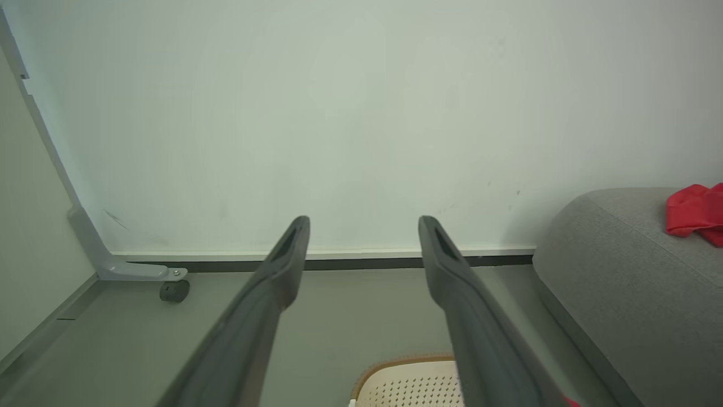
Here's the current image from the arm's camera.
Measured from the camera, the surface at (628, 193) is 564 mm away.
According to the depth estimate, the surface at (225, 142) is 584 mm from the camera.
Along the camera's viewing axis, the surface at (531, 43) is 543 mm out.
